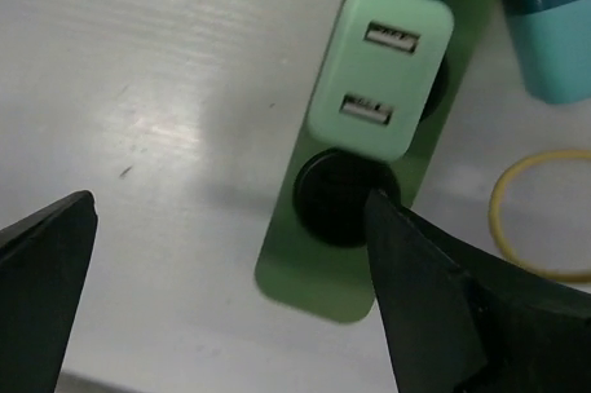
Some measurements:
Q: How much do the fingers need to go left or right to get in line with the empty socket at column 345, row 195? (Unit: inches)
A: right 1.6 inches
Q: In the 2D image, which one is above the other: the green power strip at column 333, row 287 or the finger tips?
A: the finger tips
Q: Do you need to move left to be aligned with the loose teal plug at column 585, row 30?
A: no
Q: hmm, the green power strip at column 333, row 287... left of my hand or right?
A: right
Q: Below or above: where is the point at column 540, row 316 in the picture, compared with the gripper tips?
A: below
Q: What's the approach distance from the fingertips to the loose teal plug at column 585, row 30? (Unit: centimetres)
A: 4.8 centimetres
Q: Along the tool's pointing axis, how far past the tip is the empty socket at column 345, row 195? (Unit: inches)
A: 0.7 inches
